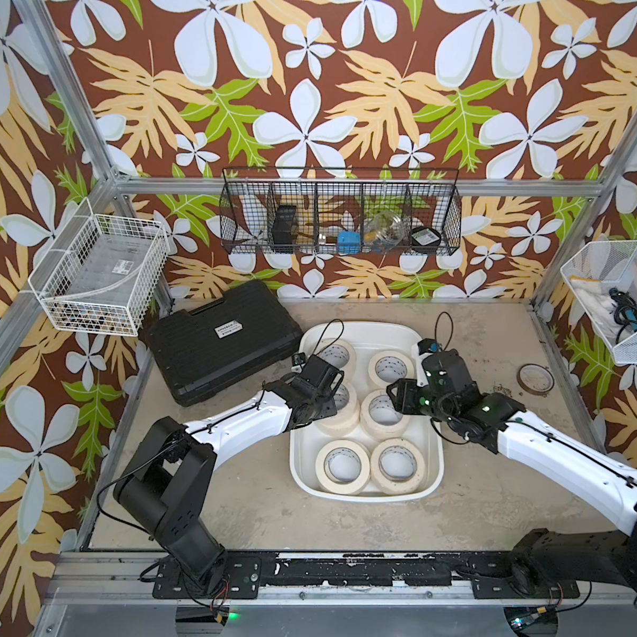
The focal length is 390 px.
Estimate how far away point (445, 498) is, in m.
0.854
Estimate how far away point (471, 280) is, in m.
1.221
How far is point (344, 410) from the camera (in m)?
0.910
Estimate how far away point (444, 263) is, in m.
1.176
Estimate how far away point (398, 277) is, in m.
1.206
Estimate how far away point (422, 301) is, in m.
1.292
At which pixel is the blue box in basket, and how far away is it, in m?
(349, 241), 0.969 m
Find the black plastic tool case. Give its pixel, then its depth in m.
(208, 346), 1.041 m
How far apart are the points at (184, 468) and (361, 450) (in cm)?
46.4
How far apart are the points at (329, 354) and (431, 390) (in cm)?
45.8
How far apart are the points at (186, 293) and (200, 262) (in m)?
0.153
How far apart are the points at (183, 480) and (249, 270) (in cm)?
83.5
